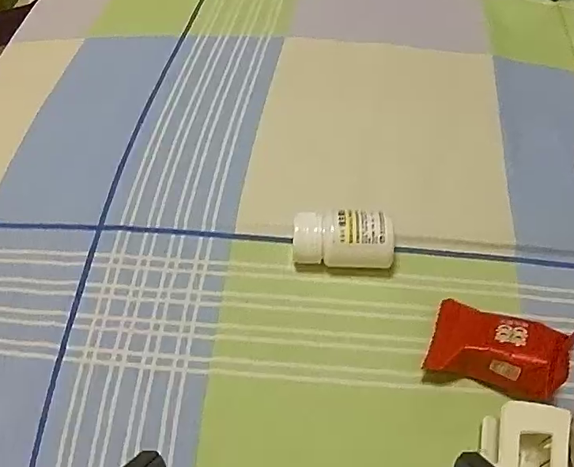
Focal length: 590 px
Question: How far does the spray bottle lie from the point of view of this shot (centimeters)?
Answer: I can't answer that: there isn't a spray bottle in the photo.

Question: Where in the image do you see a red packet, and how far from the camera (in centimeters)?
Answer: 497,352, 23.0 cm

